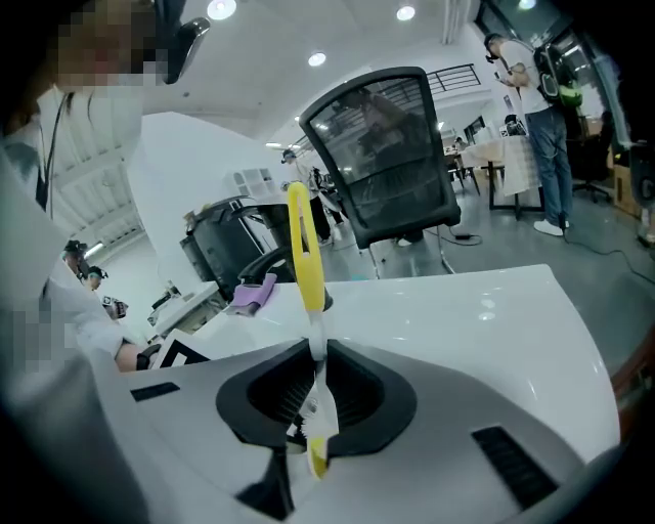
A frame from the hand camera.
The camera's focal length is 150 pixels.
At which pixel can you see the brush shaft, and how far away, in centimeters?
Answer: 316,344, 9.5 cm
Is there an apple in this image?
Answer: No.
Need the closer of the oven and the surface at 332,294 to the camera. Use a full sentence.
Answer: I can't answer that: there isn't an oven in the photo.
